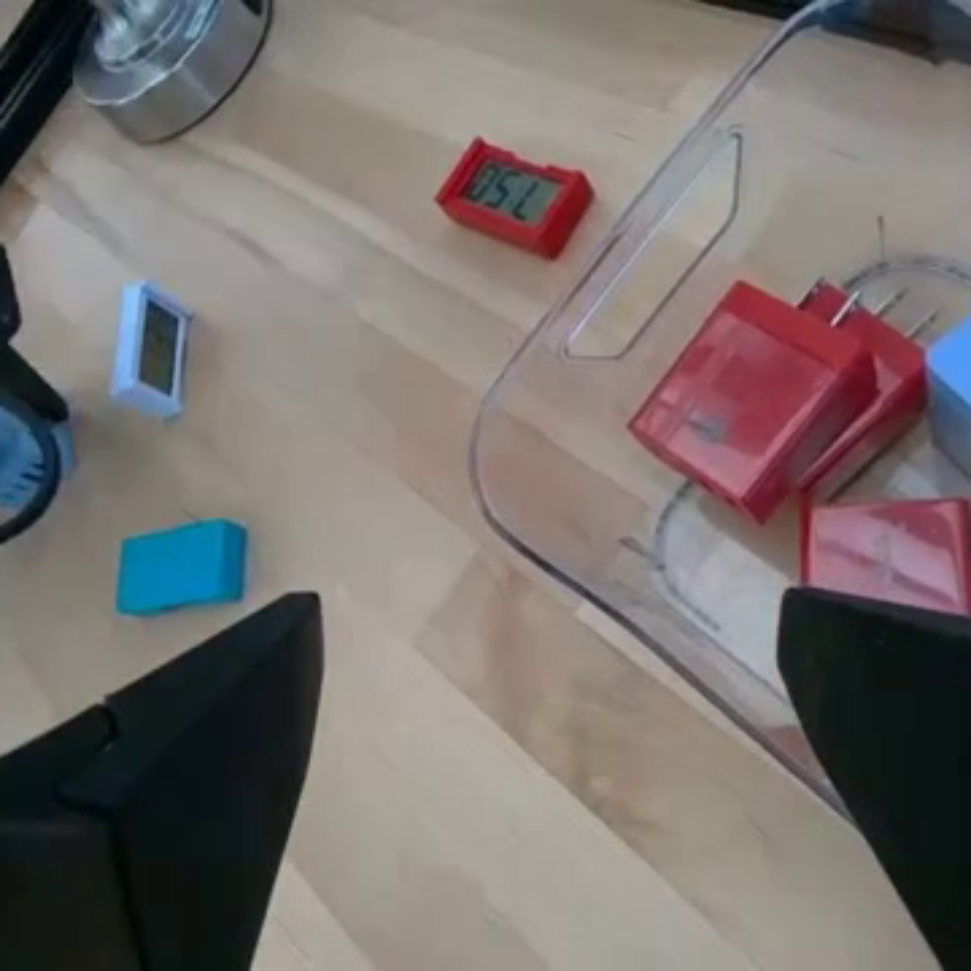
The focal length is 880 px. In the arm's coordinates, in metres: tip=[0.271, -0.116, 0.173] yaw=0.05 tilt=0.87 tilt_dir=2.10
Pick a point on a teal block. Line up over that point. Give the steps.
Teal block: pixel (182, 565)
Going straight down, the gripper lands at: (812, 749)
Offset right in the picture ≈ -0.248 m
Offset up in the picture ≈ 0.085 m
Picture right, in the arm's axes = (cos(yaw), sin(yaw)) = (cos(0.05), sin(0.05)) = (0.999, 0.050)
Picture up, in the arm's axes = (-sin(yaw), cos(yaw)) = (-0.050, 0.999)
Move = offset right × picture right + offset up × picture up = -0.248 × (0.999, 0.050) + 0.085 × (-0.050, 0.999) = (-0.252, 0.073) m
Goal = tip + move = (0.271, -0.116) + (-0.252, 0.073) = (0.019, -0.043) m
Length of the move = √((-0.252)² + 0.073²) = 0.262 m
Lined up to begin with (within 0.02 m)? 0.262 ≥ 0.02, so no
